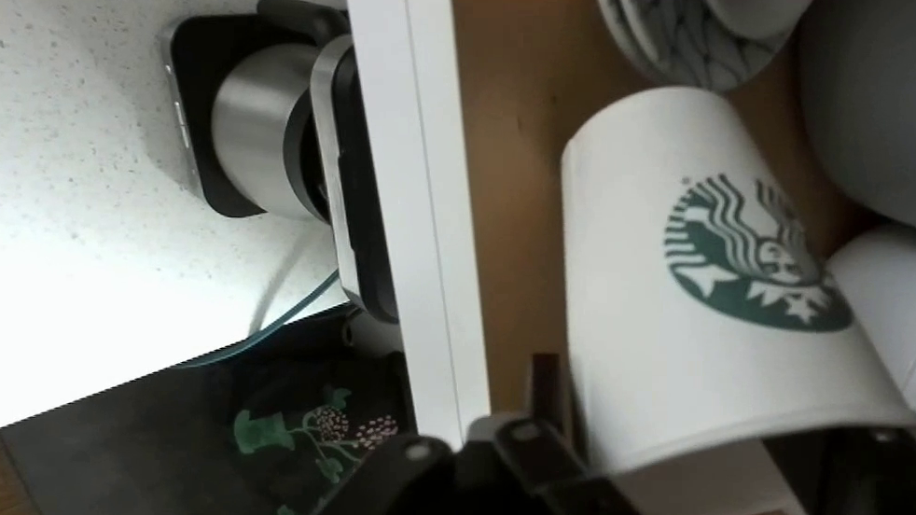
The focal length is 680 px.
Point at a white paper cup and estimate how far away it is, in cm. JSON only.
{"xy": [725, 359], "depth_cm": 12.6}
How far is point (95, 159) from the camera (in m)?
0.585
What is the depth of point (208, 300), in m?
0.687
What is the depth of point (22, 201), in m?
0.560
